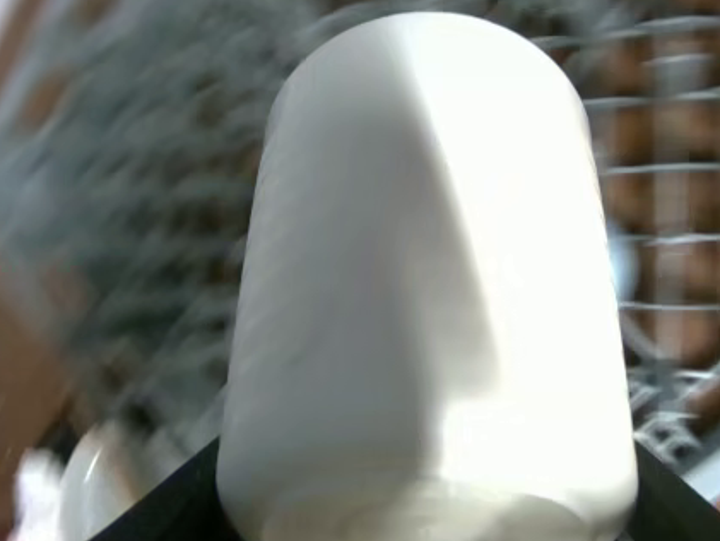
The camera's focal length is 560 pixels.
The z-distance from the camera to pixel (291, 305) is 0.080 meters.
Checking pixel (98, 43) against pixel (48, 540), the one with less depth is pixel (98, 43).
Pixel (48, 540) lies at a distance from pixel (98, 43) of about 0.450 meters.
